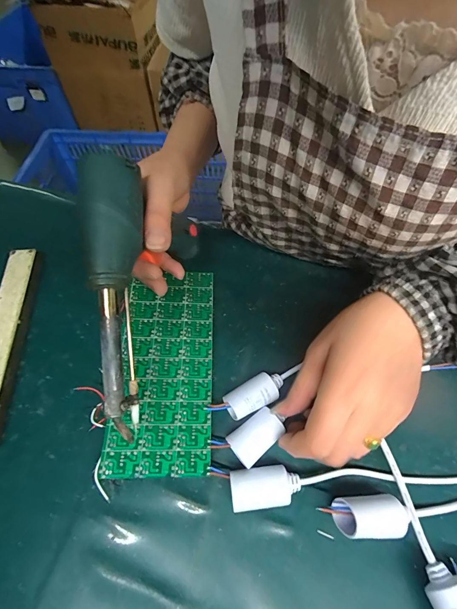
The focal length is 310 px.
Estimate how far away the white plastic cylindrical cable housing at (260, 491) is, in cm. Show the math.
Endpoints: (230, 491), (300, 482)
True span ≈ 5.4 cm
Apparent span = √((300 − 230)² + (491 − 482)²) = 71 px
Distance from the camera = focal length × true span ÷ apparent span = 310 × 5.4 ÷ 71 = 23.6 cm
